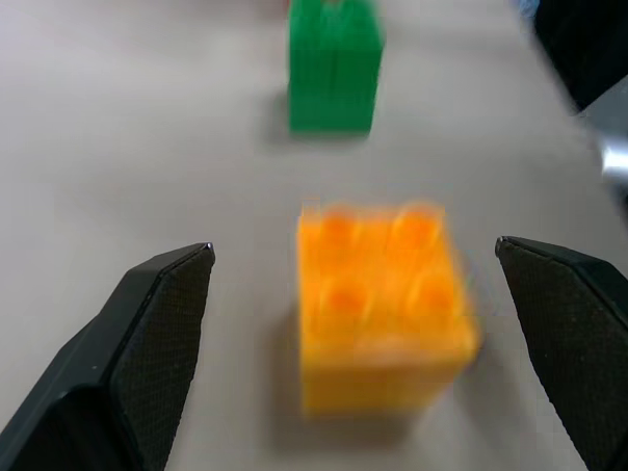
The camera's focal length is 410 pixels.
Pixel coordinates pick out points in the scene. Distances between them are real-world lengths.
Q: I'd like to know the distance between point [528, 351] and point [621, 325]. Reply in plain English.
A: Looks like 3.0 cm.
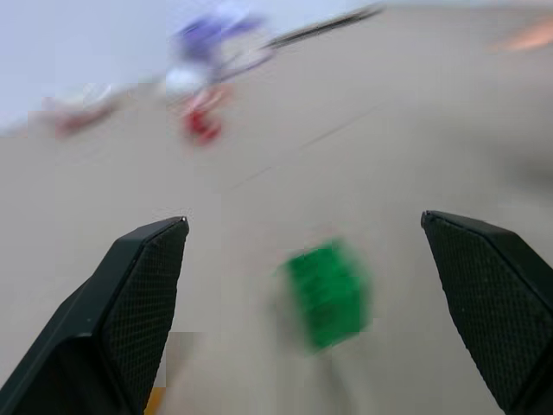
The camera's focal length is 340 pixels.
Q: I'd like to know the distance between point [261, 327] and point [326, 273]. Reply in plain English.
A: Looks like 5.0 cm.
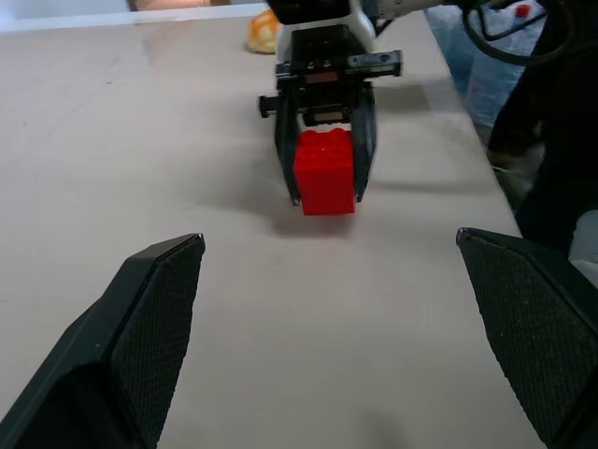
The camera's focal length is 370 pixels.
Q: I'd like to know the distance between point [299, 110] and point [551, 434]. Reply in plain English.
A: Looks like 20.8 cm.
